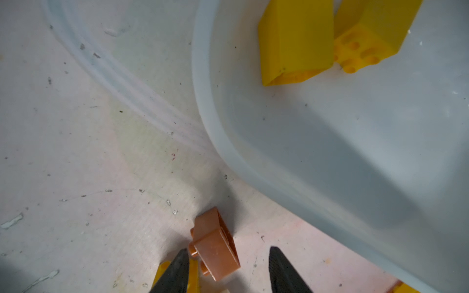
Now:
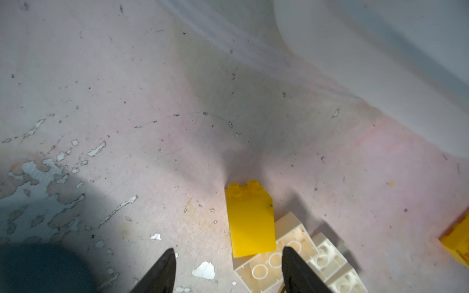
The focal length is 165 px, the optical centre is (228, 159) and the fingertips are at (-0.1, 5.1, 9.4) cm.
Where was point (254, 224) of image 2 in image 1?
out of view
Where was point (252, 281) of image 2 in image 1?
out of view
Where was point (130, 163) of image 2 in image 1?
[52, 237]
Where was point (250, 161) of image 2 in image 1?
[187, 238]
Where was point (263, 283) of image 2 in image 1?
out of view
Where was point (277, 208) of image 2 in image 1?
[215, 283]
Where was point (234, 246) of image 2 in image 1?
out of view
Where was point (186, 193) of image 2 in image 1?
[117, 268]
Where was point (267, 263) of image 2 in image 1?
out of view
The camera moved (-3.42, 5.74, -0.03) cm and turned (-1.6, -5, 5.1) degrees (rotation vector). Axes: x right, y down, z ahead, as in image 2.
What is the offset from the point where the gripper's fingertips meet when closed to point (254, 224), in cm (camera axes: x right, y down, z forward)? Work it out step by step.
Same point in image 1: out of view, so can't triangulate
Depth ≈ 11.5 cm
Right of the camera ≈ 1.8 cm
Down from the camera ≈ 4.2 cm
From the fingertips = (right, down, depth) - fingertips = (1.8, 4.2, 11.5) - (-0.1, 5.1, 9.4) = (1.9, -0.9, 2.1) cm
Between the fingers? no
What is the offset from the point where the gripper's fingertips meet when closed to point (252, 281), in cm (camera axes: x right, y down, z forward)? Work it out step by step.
Same point in image 1: out of view, so can't triangulate
Depth ≈ 13.5 cm
Right of the camera ≈ 2.0 cm
Down from the camera ≈ 9.3 cm
From the fingertips = (right, down, depth) - fingertips = (2.0, 9.3, 13.5) - (-0.1, 5.1, 9.4) = (2.1, 4.2, 4.1) cm
Between the fingers? no
